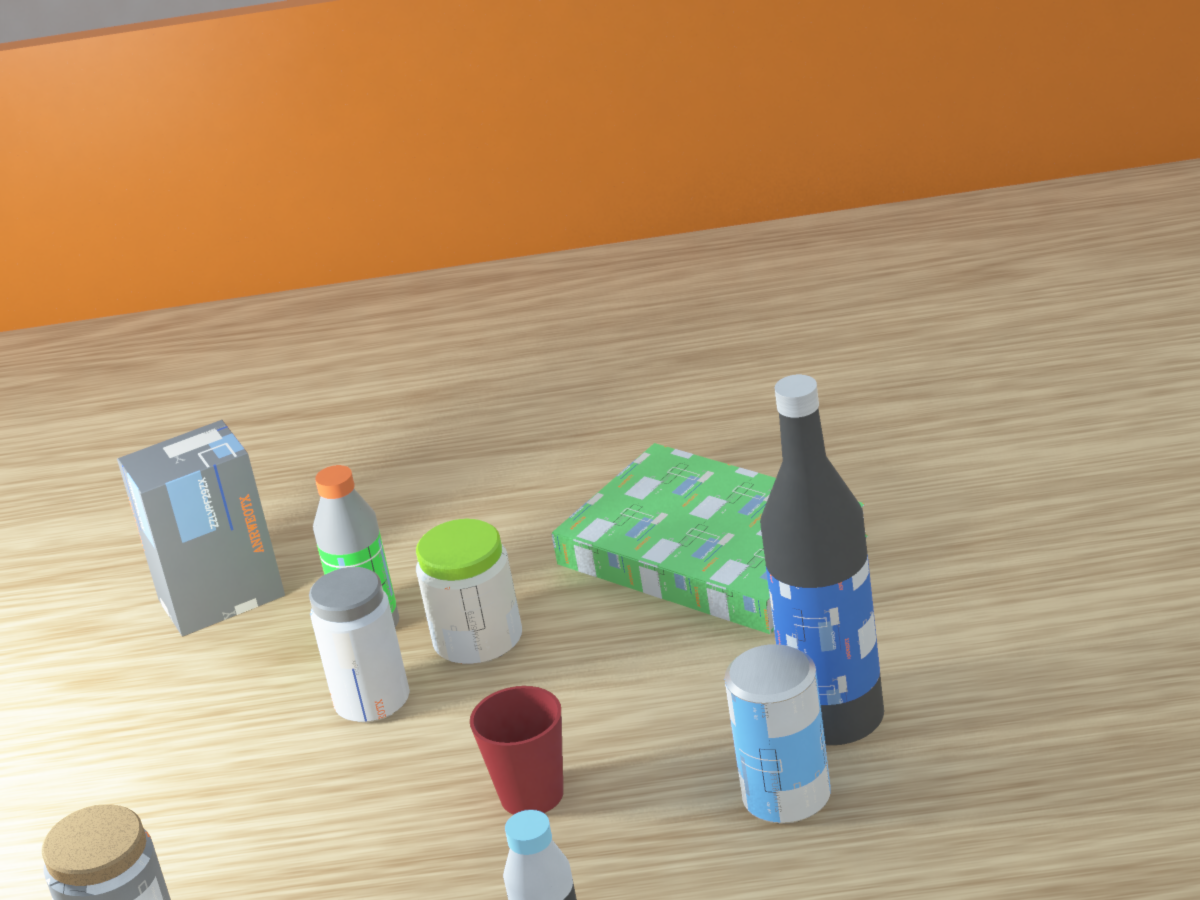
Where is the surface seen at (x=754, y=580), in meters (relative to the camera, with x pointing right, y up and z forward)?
(0.126, -0.106, 2.092)

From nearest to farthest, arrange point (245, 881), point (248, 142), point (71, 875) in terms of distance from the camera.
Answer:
point (71, 875)
point (245, 881)
point (248, 142)

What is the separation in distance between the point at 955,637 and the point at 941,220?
0.690 metres

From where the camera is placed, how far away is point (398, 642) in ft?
7.046

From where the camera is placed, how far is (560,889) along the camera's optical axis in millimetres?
1734

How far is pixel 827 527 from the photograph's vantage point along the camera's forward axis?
185.5 cm

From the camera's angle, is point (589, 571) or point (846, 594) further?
point (589, 571)

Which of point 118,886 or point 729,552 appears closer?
point 118,886

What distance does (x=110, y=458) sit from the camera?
246.1 cm

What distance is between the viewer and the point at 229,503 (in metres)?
2.160

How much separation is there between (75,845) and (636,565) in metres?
0.546

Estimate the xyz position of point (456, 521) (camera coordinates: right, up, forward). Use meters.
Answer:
(-0.117, -0.059, 2.103)

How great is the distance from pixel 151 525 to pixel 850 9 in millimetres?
895

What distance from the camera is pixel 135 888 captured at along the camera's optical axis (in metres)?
1.819

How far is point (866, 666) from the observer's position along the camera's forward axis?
193.0cm

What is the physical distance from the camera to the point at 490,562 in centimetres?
206.2

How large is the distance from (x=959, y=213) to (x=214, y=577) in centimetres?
89.3
